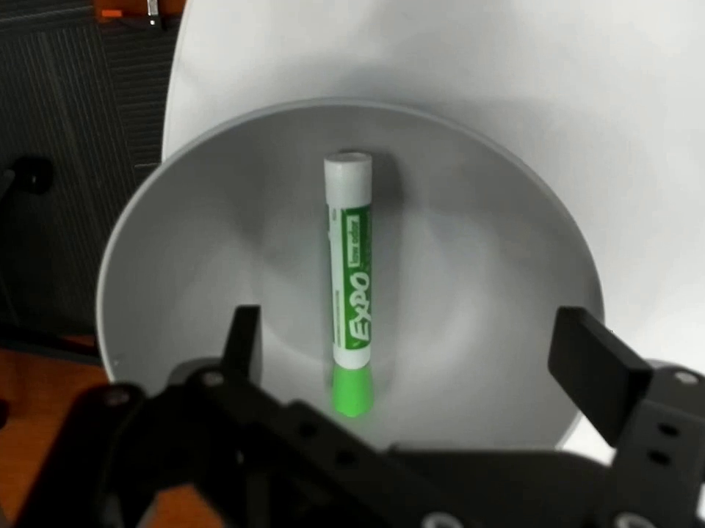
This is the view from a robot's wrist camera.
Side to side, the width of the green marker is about 1.6 centimeters.
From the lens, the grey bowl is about 22.6 centimeters away.
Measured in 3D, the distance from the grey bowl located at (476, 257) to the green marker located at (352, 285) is 5.5 centimeters.
